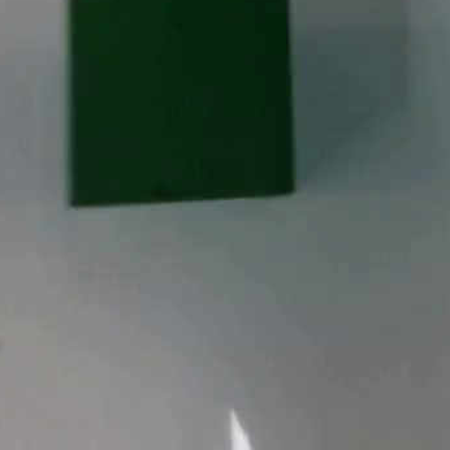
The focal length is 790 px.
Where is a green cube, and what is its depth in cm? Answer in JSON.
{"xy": [181, 79], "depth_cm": 18.4}
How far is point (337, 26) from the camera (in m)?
0.240
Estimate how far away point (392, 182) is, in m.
0.234
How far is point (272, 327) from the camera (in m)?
0.227
